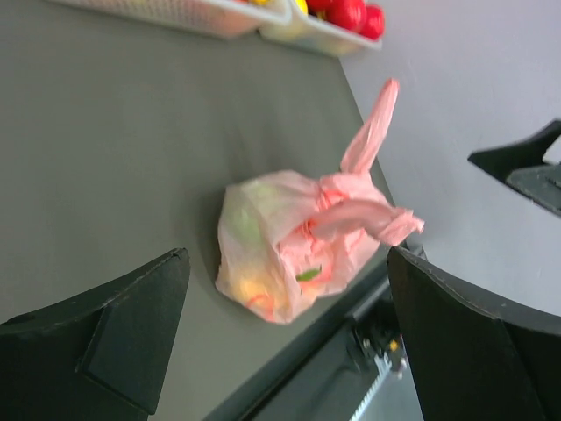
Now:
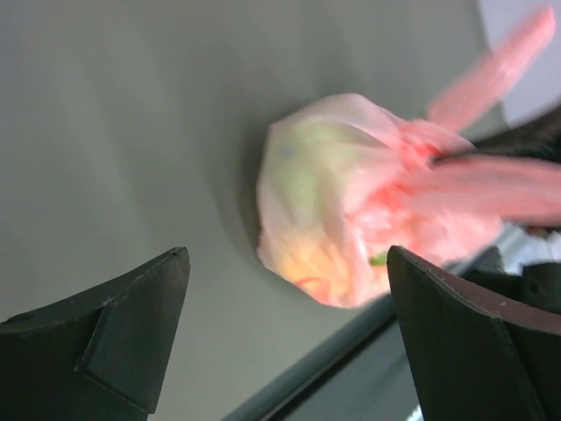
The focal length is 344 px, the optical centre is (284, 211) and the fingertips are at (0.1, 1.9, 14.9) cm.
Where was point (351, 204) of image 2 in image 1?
[283, 235]
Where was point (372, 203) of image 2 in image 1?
[295, 235]
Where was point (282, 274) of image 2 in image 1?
[237, 298]
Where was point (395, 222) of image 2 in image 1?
[314, 249]
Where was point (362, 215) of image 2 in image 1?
[289, 244]
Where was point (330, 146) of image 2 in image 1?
[267, 198]
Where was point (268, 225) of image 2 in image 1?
[227, 256]
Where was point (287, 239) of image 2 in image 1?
[241, 266]
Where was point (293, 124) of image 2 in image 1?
[241, 186]
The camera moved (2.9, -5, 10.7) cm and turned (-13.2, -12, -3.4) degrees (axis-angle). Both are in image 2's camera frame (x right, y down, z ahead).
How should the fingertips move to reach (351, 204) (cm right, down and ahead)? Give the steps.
Match in image 1: (283, 235)
Lens distortion: small
Corrected for the turn = (283, 235) rotated by (13.2, 12, 3.4) degrees = (358, 157)
Shift in y = 157 - 204 = -47 px
Pixels from centre = 157 - 211 = -54 px
Depth = (focal length * move down - pixels from centre * move ahead) / shift = (344 * (-5) - (-54) * 10.7) / (-47) = (-1720 - (-577.8)) / (-47) = -1142.2 / (-47) = 24.3 cm
Right of the camera = (x - centre x) * depth / focal length = (351 - 284) * 24.3 / 344 = 4.7 cm
Down from the camera = (y - centre y) * depth / focal length = (204 - 211) * 24.3 / 344 = -0.5 cm
Offset = (right, down, depth) - fingertips = (4.7, -0.5, 24.3) - (0.1, 1.9, 14.9) = (4.6, -2.4, 9.4) cm
Between the fingers? no
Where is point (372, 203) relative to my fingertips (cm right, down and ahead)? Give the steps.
Match in image 1: (295, 235)
Lens distortion: small
Corrected for the turn = (295, 235) rotated by (13.2, 12, 3.4) degrees = (370, 157)
Shift in y = 157 - 203 = -46 px
Pixels from centre = 157 - 211 = -54 px
Depth = (focal length * move down - pixels from centre * move ahead) / shift = (344 * (-5) - (-54) * 10.7) / (-46) = (-1720 - (-577.8)) / (-46) = -1142.2 / (-46) = 24.8 cm
Right of the camera = (x - centre x) * depth / focal length = (372 - 284) * 24.8 / 344 = 6.3 cm
Down from the camera = (y - centre y) * depth / focal length = (203 - 211) * 24.8 / 344 = -0.6 cm
Offset = (right, down, depth) - fingertips = (6.3, -0.6, 24.8) - (0.1, 1.9, 14.9) = (6.2, -2.5, 9.9) cm
Between the fingers? no
